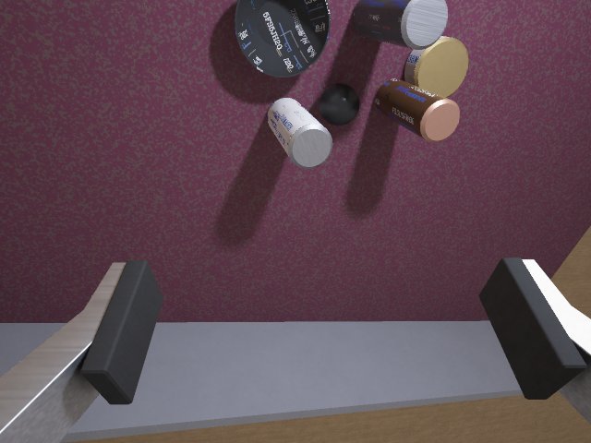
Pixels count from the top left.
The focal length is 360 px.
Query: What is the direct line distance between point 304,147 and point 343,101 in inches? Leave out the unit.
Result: 4
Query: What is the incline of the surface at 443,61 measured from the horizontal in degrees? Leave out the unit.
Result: 0
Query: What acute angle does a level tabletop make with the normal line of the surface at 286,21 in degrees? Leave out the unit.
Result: 90
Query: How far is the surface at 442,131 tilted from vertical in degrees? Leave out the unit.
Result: 89
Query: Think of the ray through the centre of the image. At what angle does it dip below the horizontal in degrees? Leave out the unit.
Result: 55
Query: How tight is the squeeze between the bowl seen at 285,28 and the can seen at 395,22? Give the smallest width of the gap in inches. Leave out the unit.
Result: 2
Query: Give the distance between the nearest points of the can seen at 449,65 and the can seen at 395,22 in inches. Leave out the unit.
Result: 2
